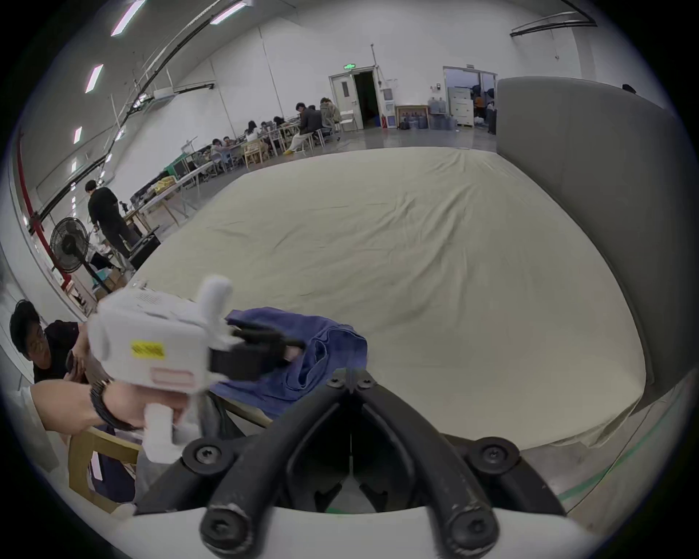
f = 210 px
estimated depth of the surface at (438, 118):
426.4 centimeters
the surface at (493, 352) observed depth:
25.0 centimeters
nearer the camera, the surface at (492, 318) or the surface at (412, 115):
the surface at (492, 318)
true distance the surface at (412, 115) to the surface at (228, 351):
681.2 centimeters
point-to-point distance the surface at (347, 277)–the surface at (438, 118):
643.5 centimeters
